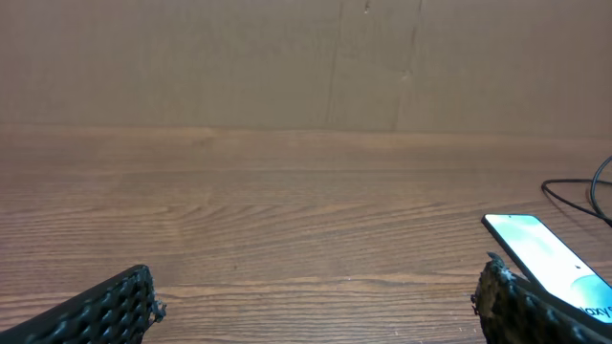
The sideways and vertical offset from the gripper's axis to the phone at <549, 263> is 10.6 in right and 6.6 in down.
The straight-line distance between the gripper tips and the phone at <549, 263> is 14.5 in.
